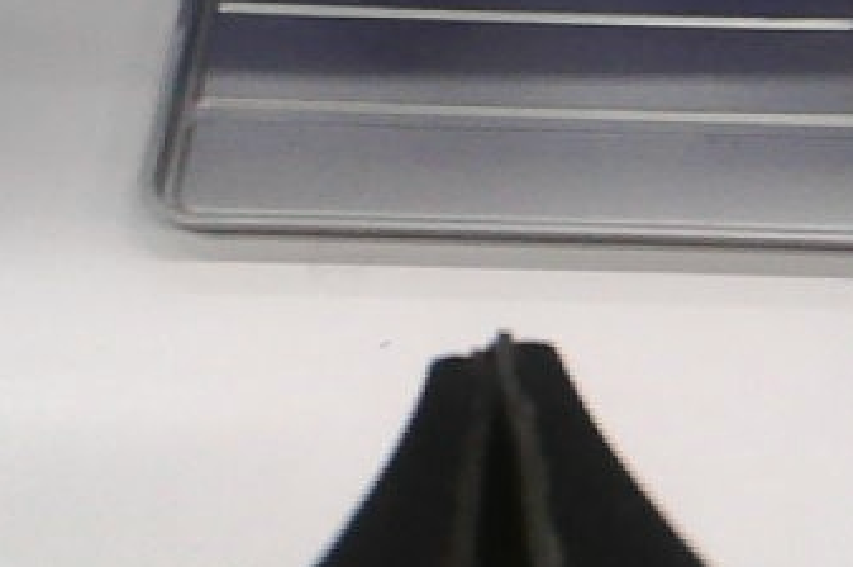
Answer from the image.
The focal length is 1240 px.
How distant is the tray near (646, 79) from the gripper fingertips, in millimeters? A rough figure will do. Approx. 293 millimeters.
